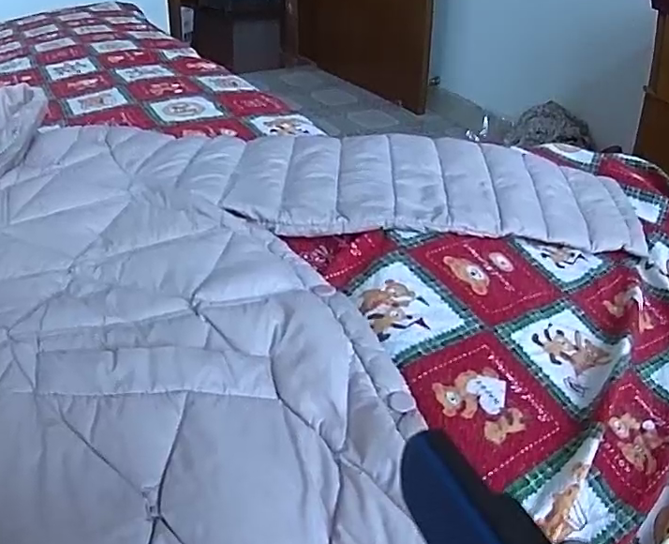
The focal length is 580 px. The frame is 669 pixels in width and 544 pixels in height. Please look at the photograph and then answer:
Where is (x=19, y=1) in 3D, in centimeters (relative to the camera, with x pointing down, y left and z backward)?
(-108.7, 116.2, -181.8)

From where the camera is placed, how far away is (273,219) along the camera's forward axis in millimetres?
395

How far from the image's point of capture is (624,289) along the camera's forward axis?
0.376 m

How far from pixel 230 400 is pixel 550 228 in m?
0.265

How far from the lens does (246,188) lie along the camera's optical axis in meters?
0.422

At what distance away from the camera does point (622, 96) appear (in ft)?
5.316

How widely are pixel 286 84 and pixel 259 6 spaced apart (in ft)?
5.588

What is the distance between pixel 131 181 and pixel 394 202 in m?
0.207

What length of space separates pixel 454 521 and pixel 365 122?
2269mm

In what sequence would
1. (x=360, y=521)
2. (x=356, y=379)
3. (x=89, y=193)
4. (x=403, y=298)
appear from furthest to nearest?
(x=89, y=193) → (x=403, y=298) → (x=356, y=379) → (x=360, y=521)

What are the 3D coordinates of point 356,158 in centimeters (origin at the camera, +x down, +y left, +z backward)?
(-9.0, -2.0, -45.9)

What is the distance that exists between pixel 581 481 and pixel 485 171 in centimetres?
25.6

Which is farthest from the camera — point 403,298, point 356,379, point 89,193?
point 89,193

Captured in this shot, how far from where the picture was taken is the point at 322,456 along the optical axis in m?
0.246

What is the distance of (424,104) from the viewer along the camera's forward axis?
2.295 meters

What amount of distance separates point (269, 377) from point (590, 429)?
173mm

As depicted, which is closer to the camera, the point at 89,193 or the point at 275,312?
the point at 275,312

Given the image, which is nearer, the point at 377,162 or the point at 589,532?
the point at 589,532

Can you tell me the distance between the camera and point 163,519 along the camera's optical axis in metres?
0.210

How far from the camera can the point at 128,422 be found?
24.2 centimetres

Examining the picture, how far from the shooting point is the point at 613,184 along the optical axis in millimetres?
445

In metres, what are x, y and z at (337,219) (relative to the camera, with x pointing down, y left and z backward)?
(-0.036, -0.003, -0.396)

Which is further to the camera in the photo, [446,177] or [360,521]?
[446,177]
